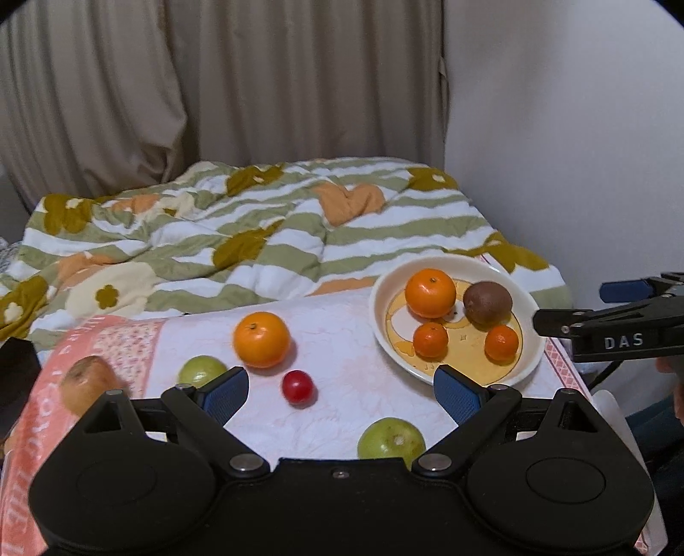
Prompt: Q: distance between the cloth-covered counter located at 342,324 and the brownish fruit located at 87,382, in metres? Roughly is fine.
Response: About 0.28 metres.

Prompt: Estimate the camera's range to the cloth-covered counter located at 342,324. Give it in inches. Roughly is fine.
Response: Roughly 14 inches from the viewpoint.

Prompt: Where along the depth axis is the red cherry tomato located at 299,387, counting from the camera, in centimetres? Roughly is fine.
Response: Somewhere near 28 centimetres.

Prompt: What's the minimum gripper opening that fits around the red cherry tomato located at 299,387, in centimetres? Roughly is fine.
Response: 3 centimetres, roughly.

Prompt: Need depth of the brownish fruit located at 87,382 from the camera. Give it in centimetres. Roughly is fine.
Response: 23 centimetres or so.

